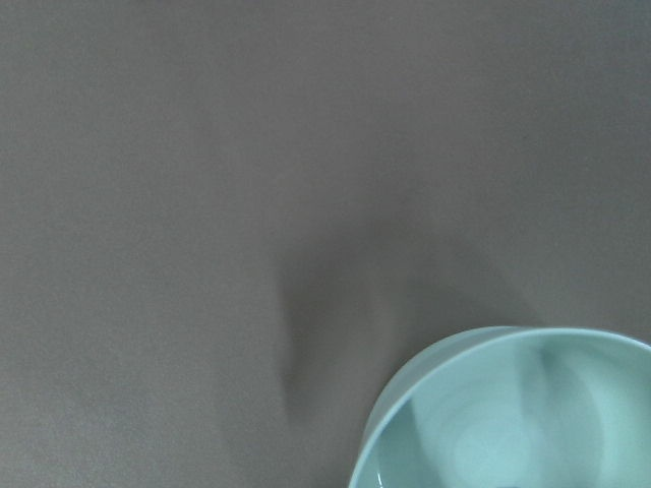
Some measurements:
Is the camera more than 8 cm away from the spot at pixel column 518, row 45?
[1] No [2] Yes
[2] Yes
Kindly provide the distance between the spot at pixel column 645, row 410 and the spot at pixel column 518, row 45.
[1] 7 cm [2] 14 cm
[2] 14 cm
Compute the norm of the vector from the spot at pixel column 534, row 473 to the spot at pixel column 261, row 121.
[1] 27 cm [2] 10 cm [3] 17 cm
[3] 17 cm
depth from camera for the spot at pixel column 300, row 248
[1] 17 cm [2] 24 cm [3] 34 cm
[1] 17 cm
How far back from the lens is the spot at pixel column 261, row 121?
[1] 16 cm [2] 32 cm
[1] 16 cm
